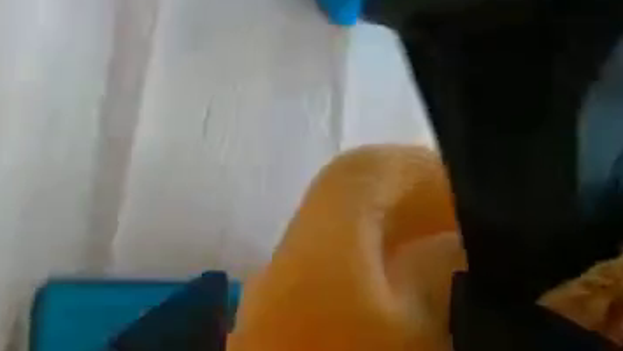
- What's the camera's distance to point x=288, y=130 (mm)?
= 248
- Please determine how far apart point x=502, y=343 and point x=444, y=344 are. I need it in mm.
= 25
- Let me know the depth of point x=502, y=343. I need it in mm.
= 83
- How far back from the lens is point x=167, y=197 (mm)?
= 215
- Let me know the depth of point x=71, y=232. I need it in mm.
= 196
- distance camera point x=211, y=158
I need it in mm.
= 228
